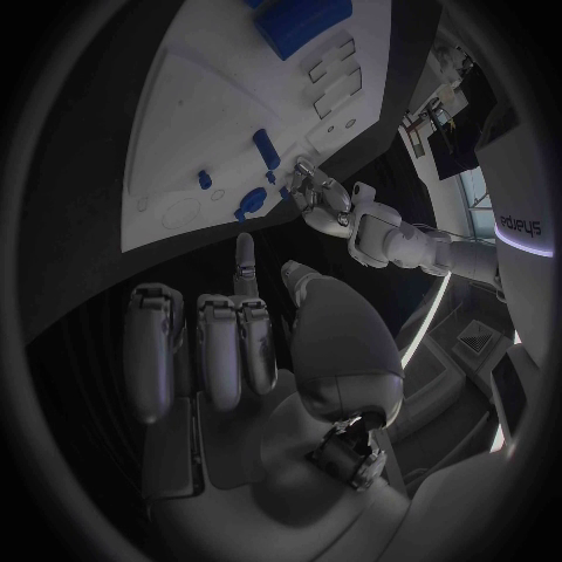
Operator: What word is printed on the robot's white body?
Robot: Sharpa
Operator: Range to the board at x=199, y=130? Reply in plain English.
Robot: From the lens, the board at x=199, y=130 is about 10.1 cm away.
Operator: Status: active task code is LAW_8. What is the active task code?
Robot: LAW_8
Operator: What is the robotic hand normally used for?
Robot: Grasping and handling objects
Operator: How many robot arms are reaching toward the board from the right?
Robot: One
